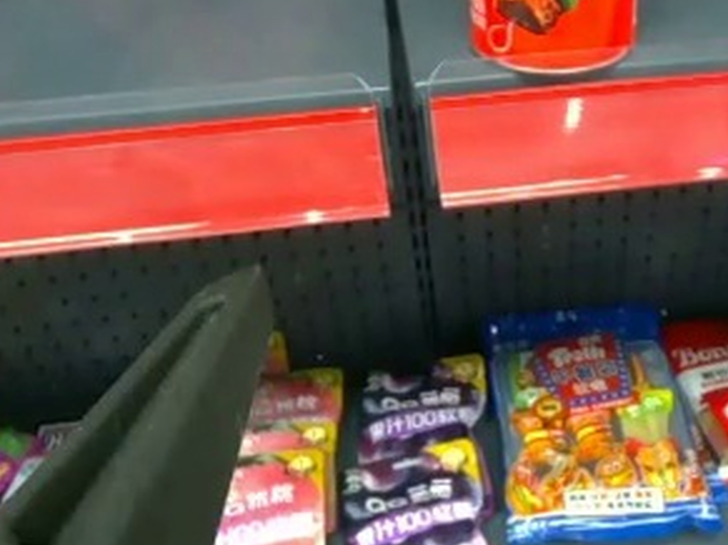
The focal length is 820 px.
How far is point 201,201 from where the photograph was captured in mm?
309

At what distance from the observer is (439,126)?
11.63 inches

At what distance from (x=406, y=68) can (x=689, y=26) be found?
0.113 m

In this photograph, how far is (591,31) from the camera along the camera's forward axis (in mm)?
286

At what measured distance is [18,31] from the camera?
391 millimetres

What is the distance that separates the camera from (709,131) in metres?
0.289

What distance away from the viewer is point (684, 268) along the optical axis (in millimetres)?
734

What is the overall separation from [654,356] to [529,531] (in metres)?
0.209

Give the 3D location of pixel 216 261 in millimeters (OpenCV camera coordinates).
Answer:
(-118, -8, 727)

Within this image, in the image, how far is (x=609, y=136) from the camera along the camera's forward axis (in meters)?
0.290

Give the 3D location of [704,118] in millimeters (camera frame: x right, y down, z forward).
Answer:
(126, -58, 287)

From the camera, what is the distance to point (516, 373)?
68.8cm

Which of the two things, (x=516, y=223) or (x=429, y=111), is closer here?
(x=429, y=111)

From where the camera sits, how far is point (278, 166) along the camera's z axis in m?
0.302

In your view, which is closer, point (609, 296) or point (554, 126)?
point (554, 126)

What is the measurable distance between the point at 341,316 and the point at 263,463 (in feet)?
0.534

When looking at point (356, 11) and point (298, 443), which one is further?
point (298, 443)

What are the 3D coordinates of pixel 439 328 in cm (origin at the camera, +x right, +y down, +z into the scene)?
(7.5, 5.4, 77.3)

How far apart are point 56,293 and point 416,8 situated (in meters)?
0.492

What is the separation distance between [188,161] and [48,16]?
5.72 inches

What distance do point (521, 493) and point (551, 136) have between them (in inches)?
14.89
